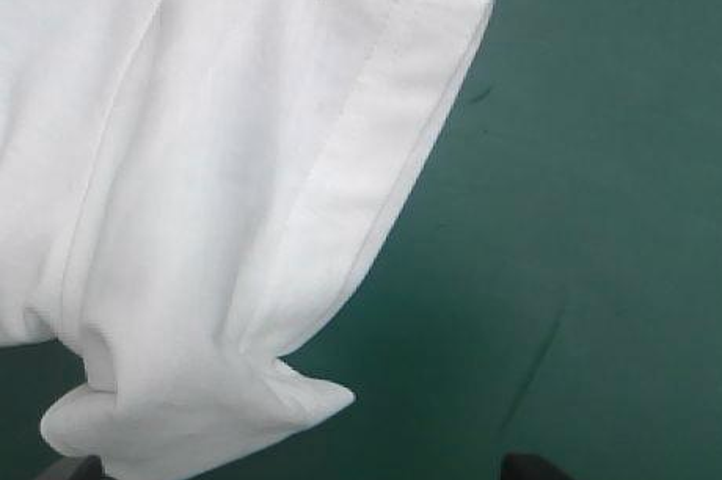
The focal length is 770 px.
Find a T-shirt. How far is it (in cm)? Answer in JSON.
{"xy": [151, 167], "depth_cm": 21.2}
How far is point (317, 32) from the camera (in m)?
0.22
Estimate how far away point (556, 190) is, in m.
0.22
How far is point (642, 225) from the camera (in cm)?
22.0
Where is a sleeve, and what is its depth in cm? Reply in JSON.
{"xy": [286, 93], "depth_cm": 22.1}
